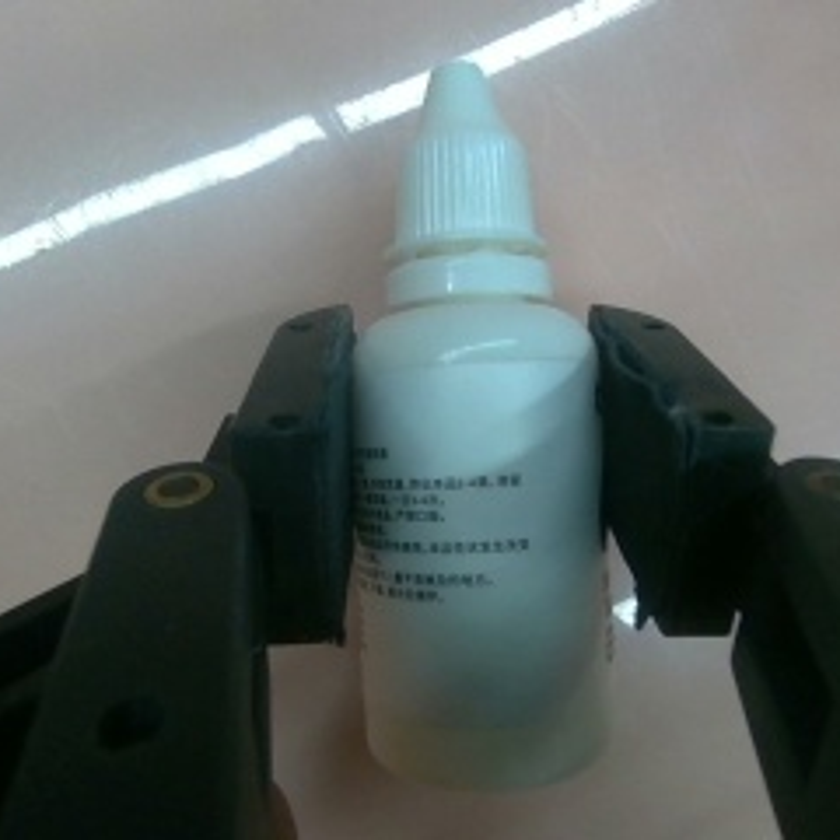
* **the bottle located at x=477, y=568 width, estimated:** 2.7 cm.
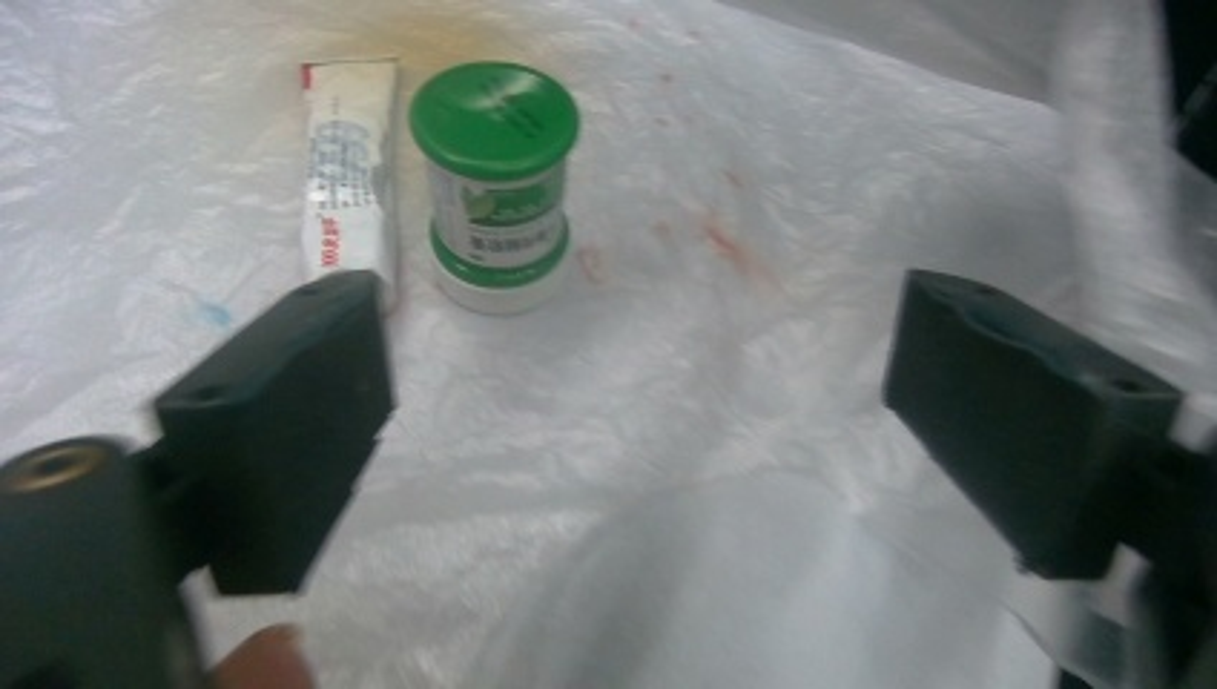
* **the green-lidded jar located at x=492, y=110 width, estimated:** 3.1 cm.
